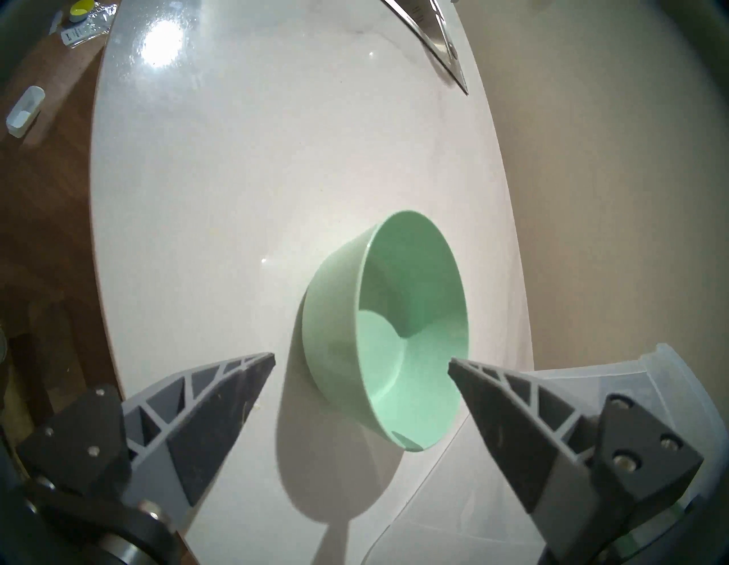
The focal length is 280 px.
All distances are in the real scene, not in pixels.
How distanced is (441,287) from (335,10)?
241 mm

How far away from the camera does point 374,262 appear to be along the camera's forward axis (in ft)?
0.584

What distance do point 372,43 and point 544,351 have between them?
3.360 ft

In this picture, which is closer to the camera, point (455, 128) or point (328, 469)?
point (328, 469)

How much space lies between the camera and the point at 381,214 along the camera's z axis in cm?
20.6

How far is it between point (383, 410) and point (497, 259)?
43.6 cm

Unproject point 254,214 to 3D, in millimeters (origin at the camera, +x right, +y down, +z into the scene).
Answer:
(-49, -30, 122)

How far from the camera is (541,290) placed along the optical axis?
2.897 ft

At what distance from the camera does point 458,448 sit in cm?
23.7

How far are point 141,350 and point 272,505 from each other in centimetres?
8.7

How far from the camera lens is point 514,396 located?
0.075 m

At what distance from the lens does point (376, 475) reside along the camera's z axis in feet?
0.543

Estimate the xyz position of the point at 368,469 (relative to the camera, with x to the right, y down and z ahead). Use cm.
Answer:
(0.4, 11.6, 16.1)

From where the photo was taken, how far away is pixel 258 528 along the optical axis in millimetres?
100

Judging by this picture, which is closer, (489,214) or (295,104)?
(295,104)

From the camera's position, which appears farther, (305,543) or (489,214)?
(489,214)

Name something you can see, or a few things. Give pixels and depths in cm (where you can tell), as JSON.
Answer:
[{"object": "clear tub", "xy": [614, 378]}, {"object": "countertop", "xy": [161, 44], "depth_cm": 8.9}]

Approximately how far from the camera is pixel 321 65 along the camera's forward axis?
17.2 cm
